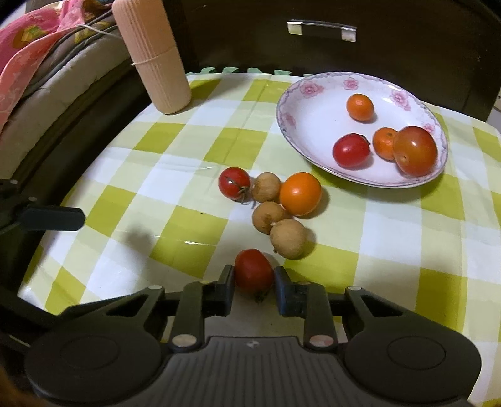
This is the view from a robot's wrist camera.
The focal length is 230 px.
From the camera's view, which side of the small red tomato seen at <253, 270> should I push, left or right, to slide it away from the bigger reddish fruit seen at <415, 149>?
Right.

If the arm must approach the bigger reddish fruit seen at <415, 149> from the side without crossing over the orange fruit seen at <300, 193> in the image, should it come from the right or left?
Right.

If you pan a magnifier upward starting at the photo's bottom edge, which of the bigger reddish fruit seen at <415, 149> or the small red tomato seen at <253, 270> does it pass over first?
The small red tomato.

